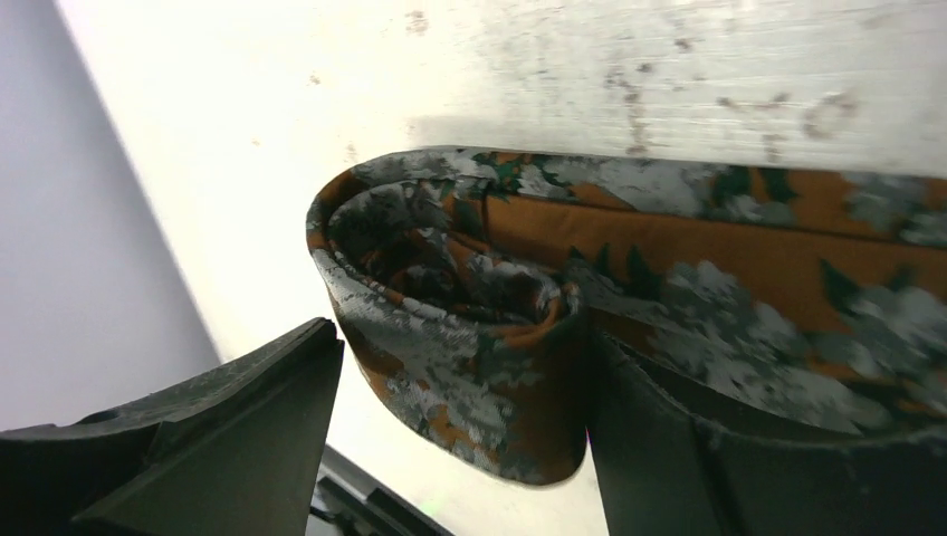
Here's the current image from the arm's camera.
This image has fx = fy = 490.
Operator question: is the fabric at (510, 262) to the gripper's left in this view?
no
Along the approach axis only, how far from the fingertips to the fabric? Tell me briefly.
7 mm or so.
